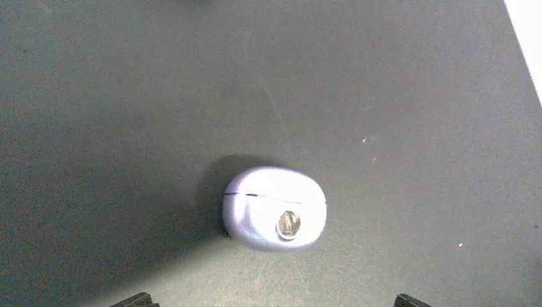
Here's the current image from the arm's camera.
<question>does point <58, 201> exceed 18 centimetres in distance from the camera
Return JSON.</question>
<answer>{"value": false}</answer>
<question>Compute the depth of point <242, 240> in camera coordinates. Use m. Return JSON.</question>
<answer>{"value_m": 0.14}</answer>
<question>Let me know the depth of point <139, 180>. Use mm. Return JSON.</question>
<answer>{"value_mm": 140}</answer>
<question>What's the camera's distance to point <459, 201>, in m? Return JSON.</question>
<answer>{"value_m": 0.28}</answer>
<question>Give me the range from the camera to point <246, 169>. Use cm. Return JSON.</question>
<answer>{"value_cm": 17}</answer>
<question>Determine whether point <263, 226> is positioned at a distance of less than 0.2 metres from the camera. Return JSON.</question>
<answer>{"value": true}</answer>
